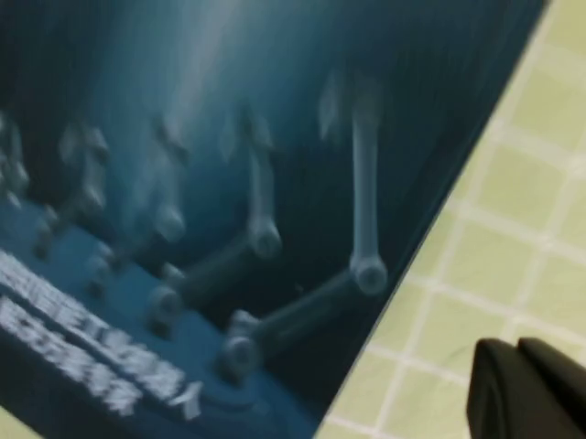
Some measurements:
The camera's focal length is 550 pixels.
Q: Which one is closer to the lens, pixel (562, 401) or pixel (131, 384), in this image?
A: Pixel (562, 401), by the look of it.
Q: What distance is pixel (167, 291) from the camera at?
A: About 26.8 cm.
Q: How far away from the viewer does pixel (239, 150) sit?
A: The camera is 26.6 cm from pixel (239, 150).
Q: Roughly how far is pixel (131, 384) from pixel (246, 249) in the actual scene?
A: roughly 8.6 cm
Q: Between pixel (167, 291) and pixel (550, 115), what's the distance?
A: I'd say 21.6 cm.
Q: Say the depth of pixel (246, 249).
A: It's 27.2 cm away.
